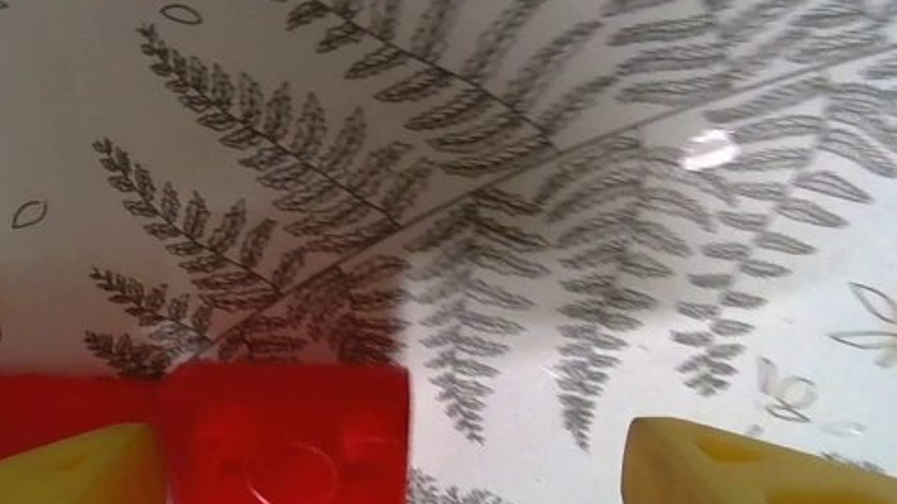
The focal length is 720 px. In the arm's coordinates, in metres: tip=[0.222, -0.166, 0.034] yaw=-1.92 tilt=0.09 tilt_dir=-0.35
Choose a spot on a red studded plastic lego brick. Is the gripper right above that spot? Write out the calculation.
Red studded plastic lego brick: at (285, 493)
Where the gripper would land: (392, 433)
Error right in the picture ≈ -0.015 m
Error up in the picture ≈ -0.006 m
Picture right, in the arm's axes = (cos(yaw), sin(yaw)) = (cos(-1.92), sin(-1.92)) = (-0.342, -0.940)
Picture up, in the arm's axes = (-sin(yaw), cos(yaw)) = (0.940, -0.342)
Move = error right × picture right + error up × picture up = -0.015 × (-0.342, -0.940) + (-0.006) × (0.940, -0.342) = (-0.001, 0.016) m
New position = tip + move = (0.222, -0.166) + (-0.001, 0.016) = (0.221, -0.150) m
Distance to move = √((-0.001)² + 0.016²) = 0.016 m
Lined up (within 0.02 m)? 0.016 < 0.02, so yes
